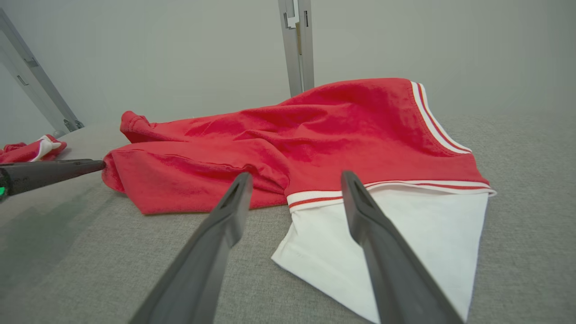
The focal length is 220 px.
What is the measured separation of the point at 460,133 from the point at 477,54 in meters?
0.400

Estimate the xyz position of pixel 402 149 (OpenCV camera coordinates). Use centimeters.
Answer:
(13.3, -1.4, 25.7)

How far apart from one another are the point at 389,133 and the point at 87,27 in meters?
0.949

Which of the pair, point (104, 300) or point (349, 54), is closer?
point (104, 300)

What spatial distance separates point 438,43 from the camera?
53.1 centimetres

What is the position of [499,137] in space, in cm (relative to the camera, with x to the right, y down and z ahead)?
(27.0, -2.9, 27.5)

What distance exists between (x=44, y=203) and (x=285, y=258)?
1.087ft

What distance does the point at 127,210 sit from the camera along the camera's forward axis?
9.45 inches

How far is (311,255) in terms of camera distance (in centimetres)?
16.7

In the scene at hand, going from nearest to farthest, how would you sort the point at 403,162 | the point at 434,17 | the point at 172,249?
the point at 172,249 < the point at 403,162 < the point at 434,17

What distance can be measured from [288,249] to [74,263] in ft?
0.670

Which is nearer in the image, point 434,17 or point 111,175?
point 111,175

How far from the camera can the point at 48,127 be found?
80.6 cm

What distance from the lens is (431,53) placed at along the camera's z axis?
21.46 inches

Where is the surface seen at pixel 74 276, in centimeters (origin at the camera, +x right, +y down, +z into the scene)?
(-19.0, 10.3, 18.8)

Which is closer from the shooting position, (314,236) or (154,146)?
(314,236)

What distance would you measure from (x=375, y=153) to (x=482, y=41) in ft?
1.702

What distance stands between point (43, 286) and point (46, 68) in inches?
41.35

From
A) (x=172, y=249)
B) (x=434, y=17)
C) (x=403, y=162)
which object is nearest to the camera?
(x=172, y=249)

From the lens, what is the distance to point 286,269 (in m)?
0.166

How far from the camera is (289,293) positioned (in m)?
0.157

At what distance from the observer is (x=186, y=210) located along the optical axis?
0.221 meters

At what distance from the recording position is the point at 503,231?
17.3 cm
